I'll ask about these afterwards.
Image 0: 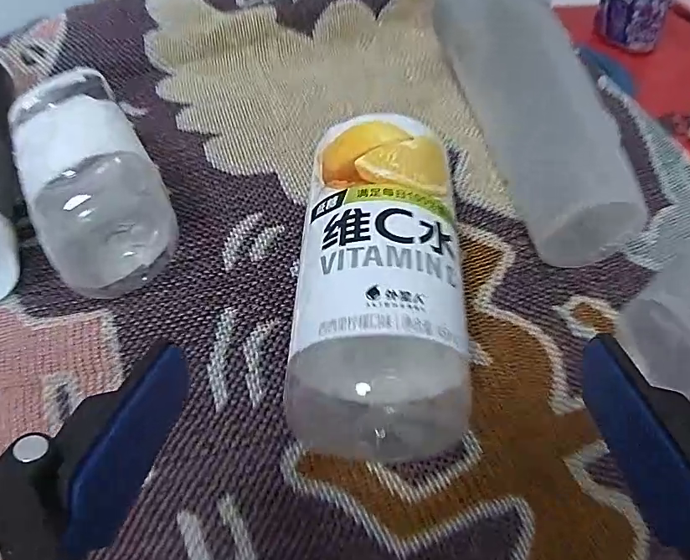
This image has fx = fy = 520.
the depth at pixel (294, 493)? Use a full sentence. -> Along the camera's viewing axis, pixel (294, 493) is 185 mm out.
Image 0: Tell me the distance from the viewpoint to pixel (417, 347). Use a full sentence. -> The depth of pixel (417, 347) is 157 mm.
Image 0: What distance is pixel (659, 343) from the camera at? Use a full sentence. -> The z-distance from the camera to pixel (659, 343) is 190 mm.
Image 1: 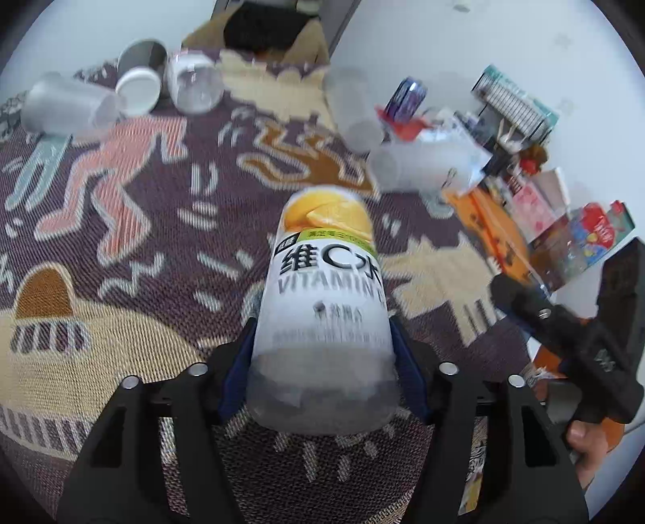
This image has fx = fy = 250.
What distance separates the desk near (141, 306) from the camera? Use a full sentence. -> The range from the camera to the desk near (141, 306) is 122 mm.
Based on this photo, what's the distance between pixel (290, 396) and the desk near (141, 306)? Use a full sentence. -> Pixel (290, 396) and the desk near (141, 306) are 112 mm apart.
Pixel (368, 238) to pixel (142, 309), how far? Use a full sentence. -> Going straight from pixel (368, 238) to pixel (142, 309) covers 142 mm.
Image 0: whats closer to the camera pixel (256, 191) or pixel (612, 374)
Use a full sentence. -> Measured from the camera, the closer of pixel (256, 191) and pixel (612, 374) is pixel (612, 374).
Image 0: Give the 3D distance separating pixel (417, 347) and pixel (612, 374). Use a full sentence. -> Pixel (417, 347) and pixel (612, 374) sit about 67 mm from each other.
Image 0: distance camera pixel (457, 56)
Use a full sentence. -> Pixel (457, 56) appears at a camera distance of 295 mm.
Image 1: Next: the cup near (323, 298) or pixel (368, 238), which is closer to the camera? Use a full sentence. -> Between the cup near (323, 298) and pixel (368, 238), the one more in the foreground is the cup near (323, 298).
